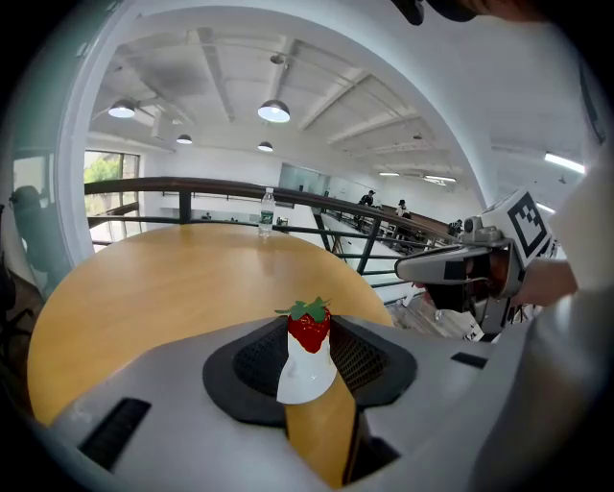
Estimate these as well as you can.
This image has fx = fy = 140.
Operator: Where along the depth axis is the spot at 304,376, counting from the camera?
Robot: ~17.2 cm
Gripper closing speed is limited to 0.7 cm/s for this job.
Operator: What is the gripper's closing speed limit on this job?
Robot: 0.7 cm/s
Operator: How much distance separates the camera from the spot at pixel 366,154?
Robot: ~533.4 cm
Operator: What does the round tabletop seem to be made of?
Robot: It seems to be made of wood or a wood-look material.
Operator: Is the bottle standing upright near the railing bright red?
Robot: No, the bottle is clear.
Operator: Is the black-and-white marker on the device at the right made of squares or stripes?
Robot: Squares
